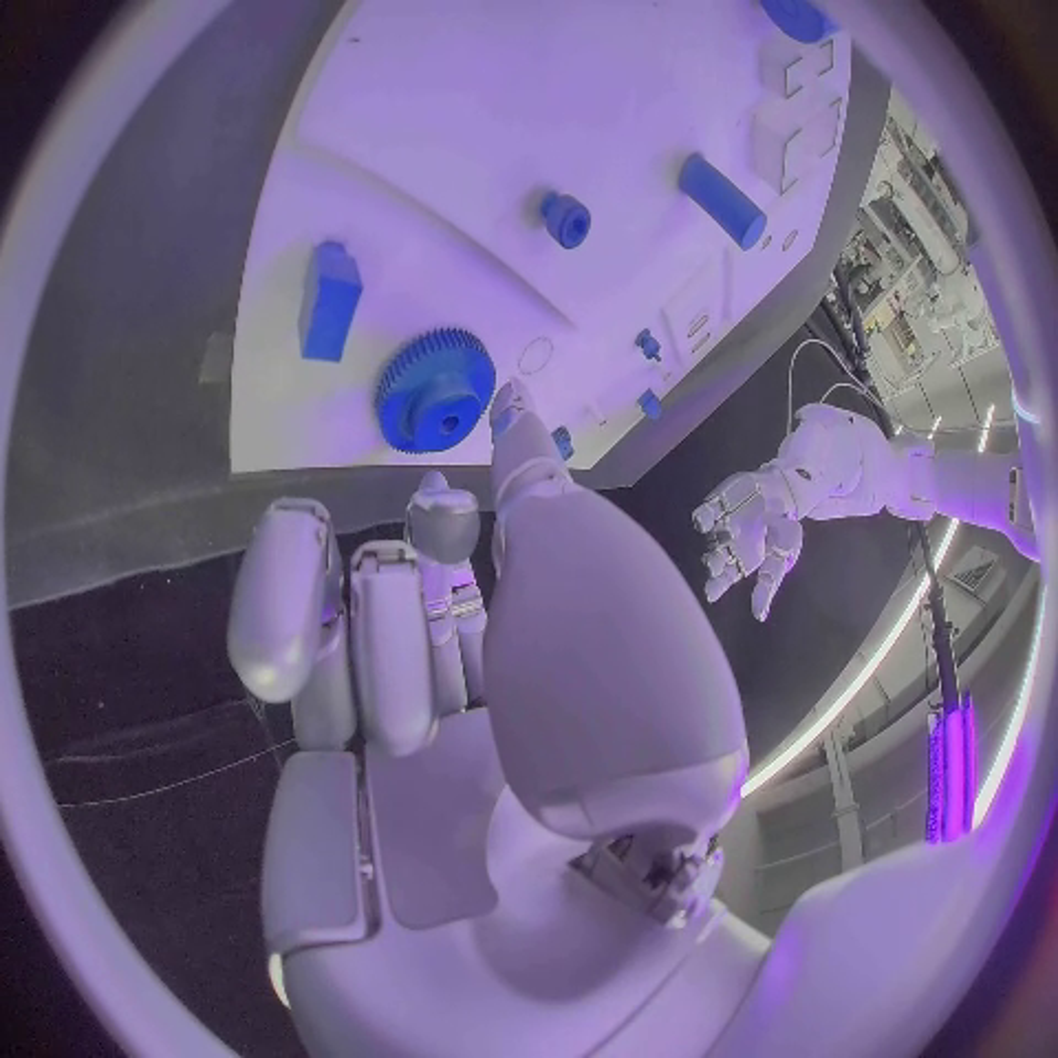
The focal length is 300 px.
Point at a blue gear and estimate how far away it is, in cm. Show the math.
Location: (435, 391)
Edges: (387, 440), (482, 345)
Size in pixels = √((482 - 387)² + (440 - 345)²) = 134 px
True size ≈ 5.7 cm
Depth = focal length × true size / size in pixels = 300 × 5.7 / 134 = 12.8 cm
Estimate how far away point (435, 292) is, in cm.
9.8
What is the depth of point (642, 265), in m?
0.124
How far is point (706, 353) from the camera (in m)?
0.287
